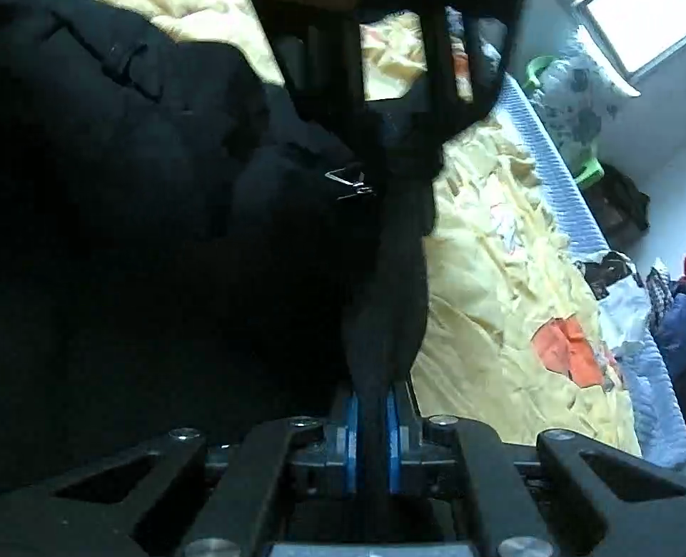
For this image, determine the depth of pixel [651, 85]. I need it in inches. Answer: 88.9 in
How far is pixel [3, 467] from where the picture was taken? I need it in inches. Answer: 4.3 in
Find the depth of pixel [96, 321]. I need it in inches. Answer: 6.1 in
Which one is more distant from the lens: pixel [318, 451] or pixel [616, 126]? Answer: pixel [616, 126]
Pixel [615, 205]: less than 200 in from camera? (yes/no) Answer: yes
